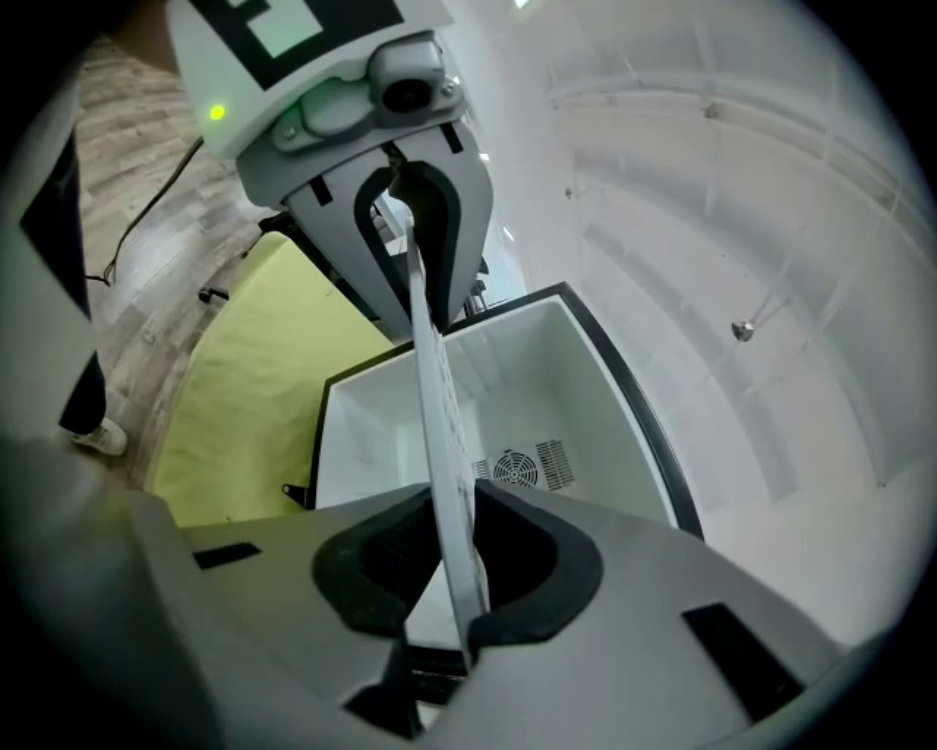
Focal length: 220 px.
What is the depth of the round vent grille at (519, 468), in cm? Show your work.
True size ~ 7.9 cm
Edges: (496, 462), (537, 473)
Apparent size = sqrt((537 - 496)**2 + (473 - 462)**2) = 42 px
Distance from the camera = focal length * true size / apparent size = 220 * 7.9 / 42 = 41.4 cm
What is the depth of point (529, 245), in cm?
403.0
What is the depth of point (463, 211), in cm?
10.0
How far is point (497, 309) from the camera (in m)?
0.323
